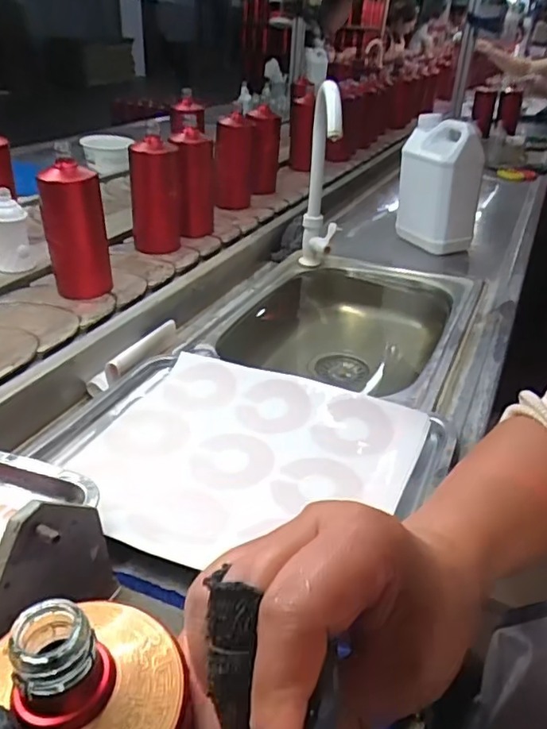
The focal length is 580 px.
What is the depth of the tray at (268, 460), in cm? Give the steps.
Edges: (68, 425), (412, 510)
Physical size ≈ 34.7 cm
Size in pixels = √((412 − 68)² + (510 − 425)²) = 354 px
Depth = focal length × physical size / size in pixels = 580 × 34.7 / 354 = 56.9 cm
